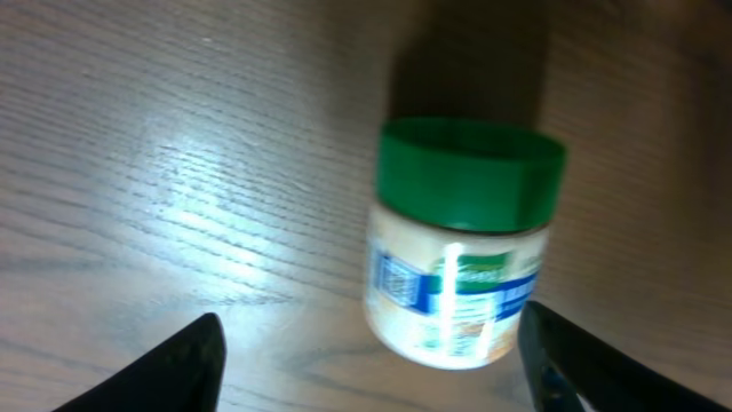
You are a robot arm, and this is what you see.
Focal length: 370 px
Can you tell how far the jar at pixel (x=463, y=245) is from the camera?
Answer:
11.6 cm or so.
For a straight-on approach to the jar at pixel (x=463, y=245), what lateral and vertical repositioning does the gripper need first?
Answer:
About 3.1 cm to the right and 1.2 cm up.
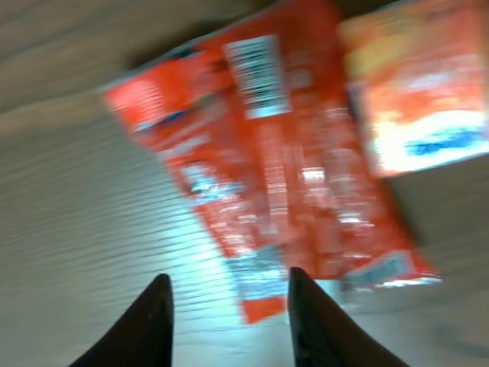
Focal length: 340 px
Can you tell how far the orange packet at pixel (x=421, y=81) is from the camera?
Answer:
14.4 cm or so.
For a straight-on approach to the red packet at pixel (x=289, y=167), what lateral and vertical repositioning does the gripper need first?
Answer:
About 3.1 cm to the right and 0.7 cm up.
